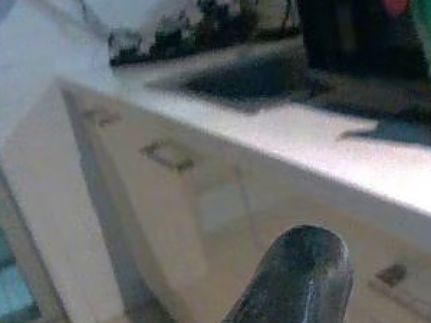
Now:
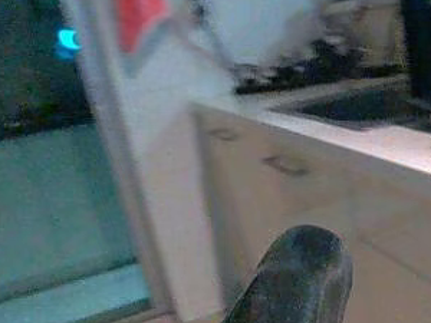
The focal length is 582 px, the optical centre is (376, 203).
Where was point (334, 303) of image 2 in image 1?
on the gripper
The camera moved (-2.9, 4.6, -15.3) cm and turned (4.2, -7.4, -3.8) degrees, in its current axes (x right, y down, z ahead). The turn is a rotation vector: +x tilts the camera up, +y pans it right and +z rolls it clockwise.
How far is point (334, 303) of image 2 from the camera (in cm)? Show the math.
Match in image 1: it moves with the camera, so can't triangulate
Depth by eye ≈ 8.3 cm
